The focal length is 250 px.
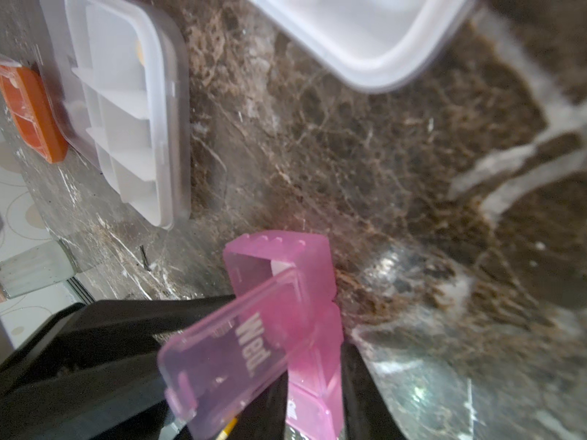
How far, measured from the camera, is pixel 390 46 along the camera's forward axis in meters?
0.049

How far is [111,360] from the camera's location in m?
0.116

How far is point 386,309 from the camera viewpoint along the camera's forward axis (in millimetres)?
88

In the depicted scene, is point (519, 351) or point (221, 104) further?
point (221, 104)

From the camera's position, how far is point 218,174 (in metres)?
0.121

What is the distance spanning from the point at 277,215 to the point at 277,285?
0.112 feet

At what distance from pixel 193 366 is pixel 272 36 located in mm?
91

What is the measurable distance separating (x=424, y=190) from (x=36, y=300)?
31.66 inches

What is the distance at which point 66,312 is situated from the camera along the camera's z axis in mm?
143

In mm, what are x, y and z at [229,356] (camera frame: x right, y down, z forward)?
(-17, 35, 69)

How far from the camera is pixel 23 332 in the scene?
58.2cm

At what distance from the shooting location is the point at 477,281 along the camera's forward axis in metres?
0.065

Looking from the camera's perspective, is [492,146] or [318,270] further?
[318,270]

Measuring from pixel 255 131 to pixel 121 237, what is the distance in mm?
210

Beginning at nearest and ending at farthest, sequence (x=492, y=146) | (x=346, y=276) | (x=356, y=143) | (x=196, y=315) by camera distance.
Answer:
(x=492, y=146) < (x=356, y=143) < (x=346, y=276) < (x=196, y=315)

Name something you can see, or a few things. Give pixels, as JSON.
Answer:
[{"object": "white pillbox", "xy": [127, 114]}]

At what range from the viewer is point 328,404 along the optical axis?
9.4 cm

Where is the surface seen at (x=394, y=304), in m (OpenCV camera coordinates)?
(0.036, 0.028, 0.085)
